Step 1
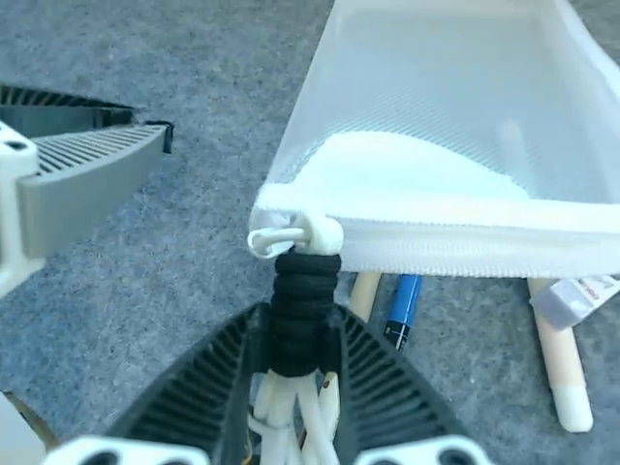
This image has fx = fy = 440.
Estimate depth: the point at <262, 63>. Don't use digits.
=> twenty-nine centimetres
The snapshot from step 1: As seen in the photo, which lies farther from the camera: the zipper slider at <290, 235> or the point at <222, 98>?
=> the point at <222, 98>
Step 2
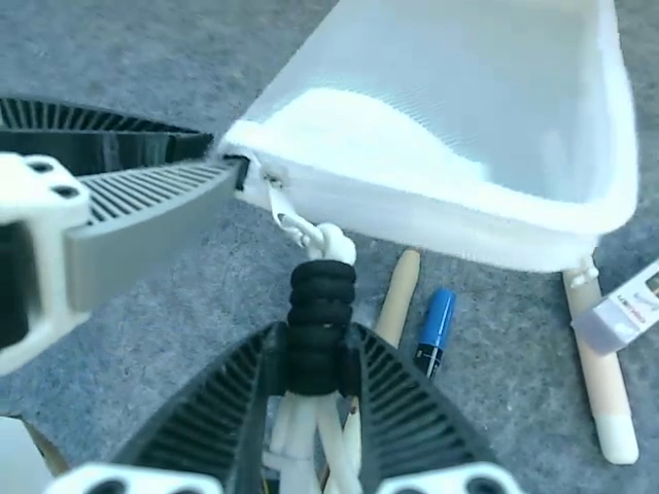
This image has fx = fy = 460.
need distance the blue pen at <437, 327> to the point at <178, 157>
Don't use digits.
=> twelve centimetres
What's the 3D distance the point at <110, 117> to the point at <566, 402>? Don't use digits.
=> twenty centimetres
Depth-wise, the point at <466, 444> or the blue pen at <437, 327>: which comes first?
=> the point at <466, 444>
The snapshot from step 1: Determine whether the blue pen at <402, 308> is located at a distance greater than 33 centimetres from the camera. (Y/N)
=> N
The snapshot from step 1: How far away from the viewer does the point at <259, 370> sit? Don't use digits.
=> twelve centimetres
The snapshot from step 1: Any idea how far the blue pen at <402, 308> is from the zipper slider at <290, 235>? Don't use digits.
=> eight centimetres
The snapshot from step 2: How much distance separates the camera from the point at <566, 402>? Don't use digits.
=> seventeen centimetres
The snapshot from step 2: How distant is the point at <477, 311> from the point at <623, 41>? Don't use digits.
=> seventeen centimetres
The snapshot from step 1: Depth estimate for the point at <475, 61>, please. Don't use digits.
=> twenty-four centimetres
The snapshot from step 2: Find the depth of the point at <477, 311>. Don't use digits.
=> nineteen centimetres
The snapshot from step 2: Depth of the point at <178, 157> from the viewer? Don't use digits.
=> eighteen centimetres
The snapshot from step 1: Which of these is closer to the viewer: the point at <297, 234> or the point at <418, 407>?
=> the point at <418, 407>
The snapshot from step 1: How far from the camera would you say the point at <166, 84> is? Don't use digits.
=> thirty centimetres
